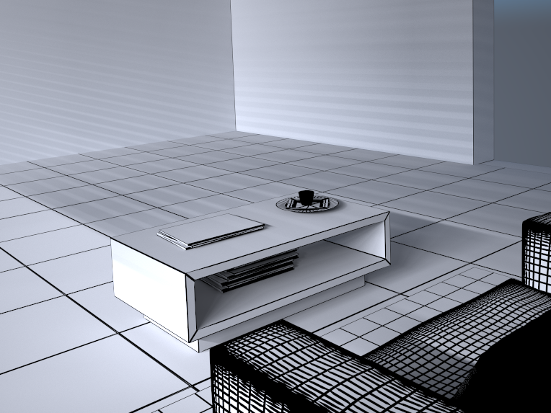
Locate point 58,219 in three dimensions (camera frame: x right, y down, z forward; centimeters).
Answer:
(-161, 9, 482)

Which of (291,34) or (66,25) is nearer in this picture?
(66,25)

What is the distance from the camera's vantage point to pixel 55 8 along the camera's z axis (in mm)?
7122

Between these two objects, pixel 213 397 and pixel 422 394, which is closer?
pixel 422 394

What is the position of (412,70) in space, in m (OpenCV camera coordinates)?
(1.42, -1.41, 6.46)

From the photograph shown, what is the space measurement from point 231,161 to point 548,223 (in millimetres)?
4658

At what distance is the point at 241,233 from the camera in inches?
115

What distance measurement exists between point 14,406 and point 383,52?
5321 millimetres

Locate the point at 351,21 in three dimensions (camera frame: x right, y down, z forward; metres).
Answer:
(0.86, -2.08, 6.95)

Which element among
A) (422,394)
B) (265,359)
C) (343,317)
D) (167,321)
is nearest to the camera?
(422,394)

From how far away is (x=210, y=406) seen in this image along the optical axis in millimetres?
2357

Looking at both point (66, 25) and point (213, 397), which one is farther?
point (66, 25)

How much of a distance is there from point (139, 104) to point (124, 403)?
609 cm

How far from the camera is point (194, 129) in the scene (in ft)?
28.3

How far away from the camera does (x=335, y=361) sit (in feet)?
4.86

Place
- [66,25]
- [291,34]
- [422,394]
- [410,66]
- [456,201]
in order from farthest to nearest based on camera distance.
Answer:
[291,34] > [66,25] > [410,66] > [456,201] > [422,394]

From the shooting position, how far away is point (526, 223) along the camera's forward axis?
2433mm

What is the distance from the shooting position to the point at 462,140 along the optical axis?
6.18 metres

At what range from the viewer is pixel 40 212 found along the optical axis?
504 cm

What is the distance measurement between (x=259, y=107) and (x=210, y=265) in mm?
6178

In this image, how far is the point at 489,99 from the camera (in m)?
6.15

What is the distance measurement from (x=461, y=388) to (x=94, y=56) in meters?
6.98

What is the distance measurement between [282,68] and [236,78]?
1.03 meters
